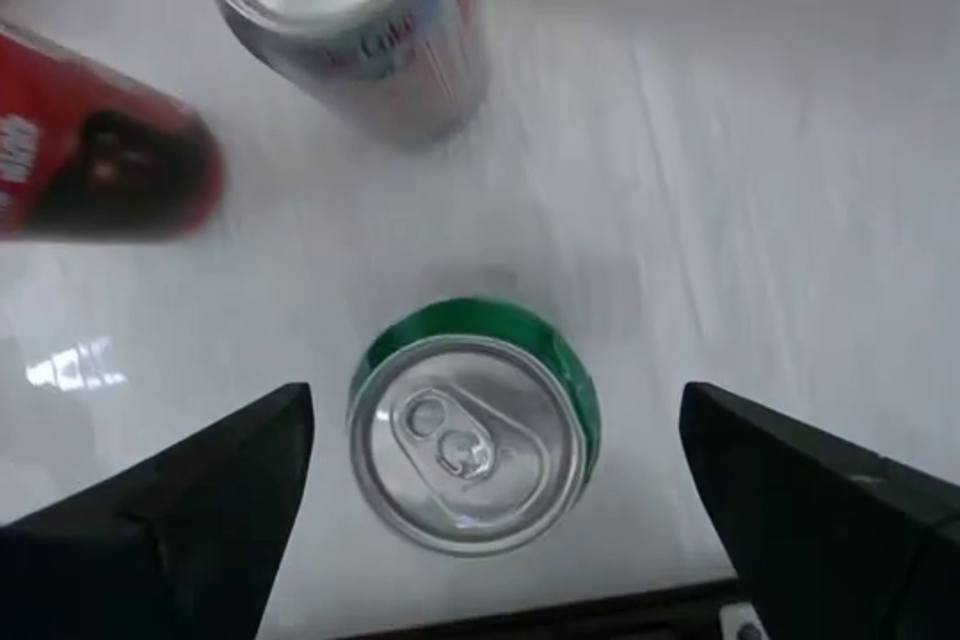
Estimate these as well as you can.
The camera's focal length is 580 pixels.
Q1. Calling sorted(objects, key=lambda o: o.y) on pixel coordinates with y pointing down, which is first, the silver can @ <384, 56> or the silver-topped can @ <475, 408>?
A1. the silver can

Q2. Taking the top-left corner as the origin, which would have the minimum y pixel coordinate, the silver can @ <384, 56> or the silver-topped can @ <475, 408>?
A2. the silver can

